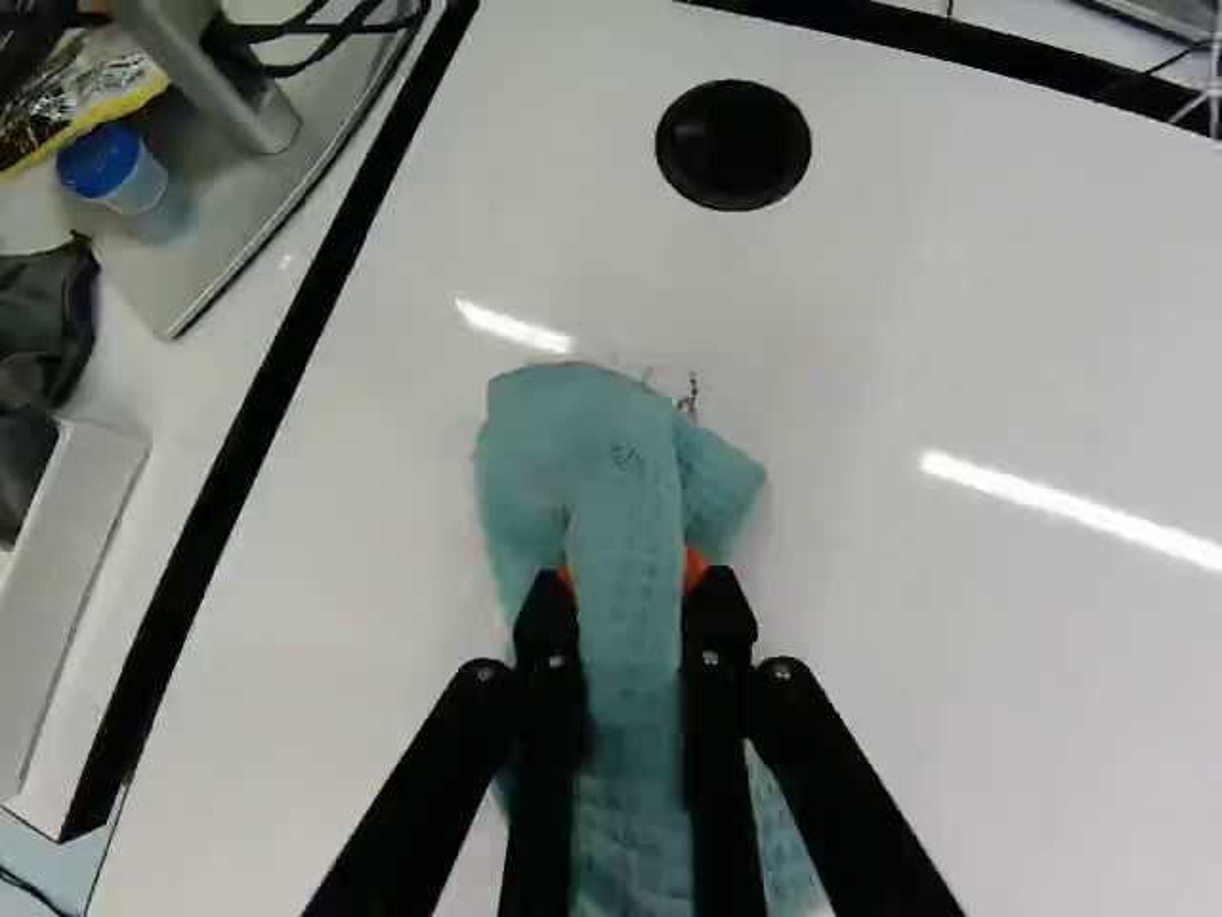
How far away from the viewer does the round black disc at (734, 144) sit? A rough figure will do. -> 26 centimeters
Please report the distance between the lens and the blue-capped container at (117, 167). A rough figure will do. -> 29 centimeters
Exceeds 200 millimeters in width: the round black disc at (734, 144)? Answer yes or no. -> no
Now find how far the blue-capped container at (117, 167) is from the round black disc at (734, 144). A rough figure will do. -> 41 centimeters
